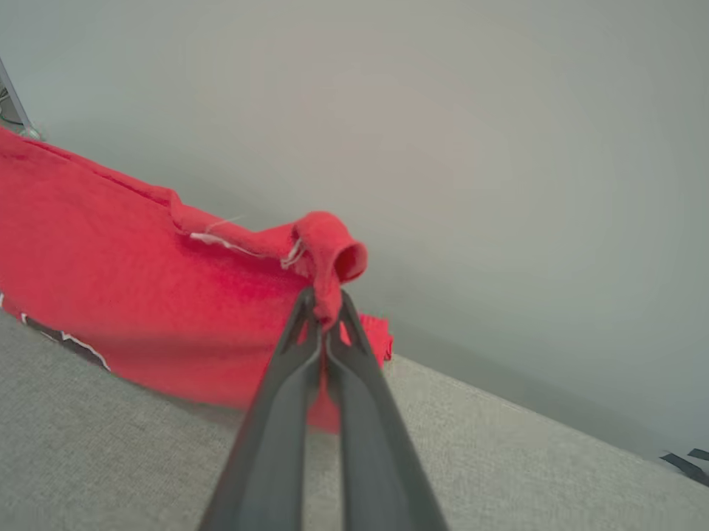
Prompt: Work out whether the point at column 354, row 46 or the point at column 615, row 489 is the more distant one. Answer in a sentence.
Response: The point at column 354, row 46 is further away.

Prompt: For this image, is the camera closer to the point at column 572, row 484 or not, when compared with the point at column 216, row 186? (yes/no)
Response: Yes

Prompt: Depth estimate for the point at column 27, row 343, please. Roughly is fine. Tell me briefly.
Response: Roughly 217 millimeters from the viewpoint.

Prompt: Are the camera and the point at column 29, row 430 less than 110 millimeters apart? (yes/no)
Response: No

Prompt: distance between the point at column 354, row 46 and the point at column 29, row 430? Roughly is fine. Tell me briefly.
Response: 356 millimeters or so.

Prompt: Give the depth of the point at column 114, row 456 relative to the camera. Roughly is fine. Tell me briefly.
Response: Depth: 187 millimeters.

Prompt: How far is the point at column 615, row 489 from the point at column 27, row 343? Roughly is fine. Answer in a sentence.
Response: They're about 410 millimeters apart.

